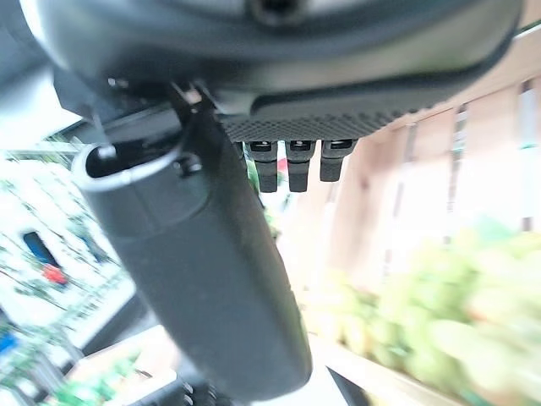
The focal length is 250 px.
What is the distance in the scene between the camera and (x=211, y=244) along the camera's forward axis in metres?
0.061

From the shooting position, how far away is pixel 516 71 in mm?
297

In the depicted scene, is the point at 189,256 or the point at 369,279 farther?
the point at 369,279

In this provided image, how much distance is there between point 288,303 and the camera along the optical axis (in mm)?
83

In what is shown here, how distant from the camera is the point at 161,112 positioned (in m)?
0.052

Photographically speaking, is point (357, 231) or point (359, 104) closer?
point (359, 104)

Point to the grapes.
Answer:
[439,314]

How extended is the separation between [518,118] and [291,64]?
39.3 cm

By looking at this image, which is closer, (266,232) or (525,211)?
(266,232)

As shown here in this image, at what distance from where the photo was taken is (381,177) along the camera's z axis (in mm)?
425

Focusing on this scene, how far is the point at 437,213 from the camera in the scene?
331 mm

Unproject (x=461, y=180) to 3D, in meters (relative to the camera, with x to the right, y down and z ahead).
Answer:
(0.245, -0.036, 0.325)

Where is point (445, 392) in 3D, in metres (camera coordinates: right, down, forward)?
(0.109, 0.114, 0.157)

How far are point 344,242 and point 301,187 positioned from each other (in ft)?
0.840

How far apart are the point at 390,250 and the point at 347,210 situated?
0.292 feet

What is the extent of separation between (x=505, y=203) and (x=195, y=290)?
347mm

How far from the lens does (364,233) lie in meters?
0.404

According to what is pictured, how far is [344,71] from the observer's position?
48 millimetres
